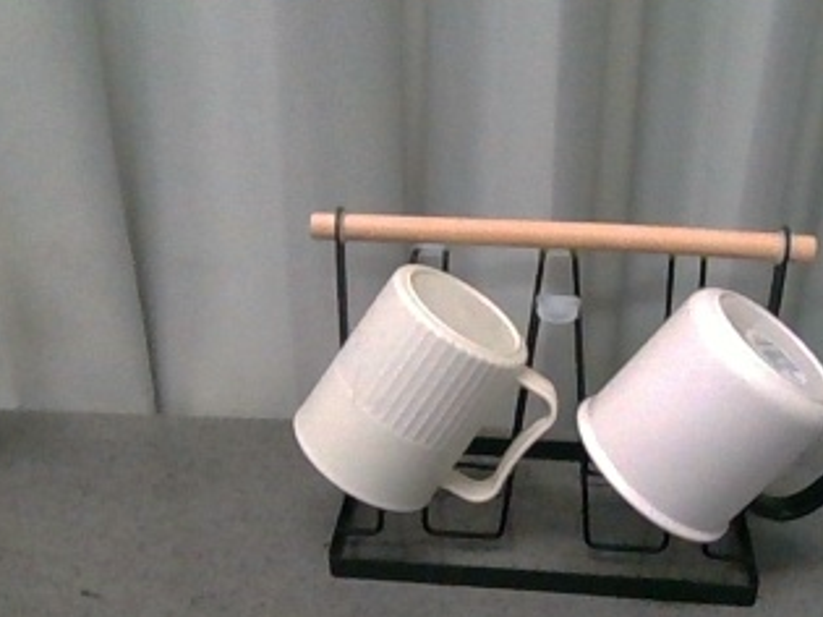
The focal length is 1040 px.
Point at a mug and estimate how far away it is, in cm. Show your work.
Position in the image: (403, 401)
Endpoints: (362, 501), (501, 308)
Size in pixels = √((501 - 362)² + (501 - 308)²) = 238 px
Real size ≈ 11.7 cm
Distance from the camera = focal length × real size / size in pixels = 1040 × 11.7 / 238 = 51.1 cm
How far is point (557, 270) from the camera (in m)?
0.558
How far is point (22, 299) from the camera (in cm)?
66.3
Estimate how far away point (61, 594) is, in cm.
54.4
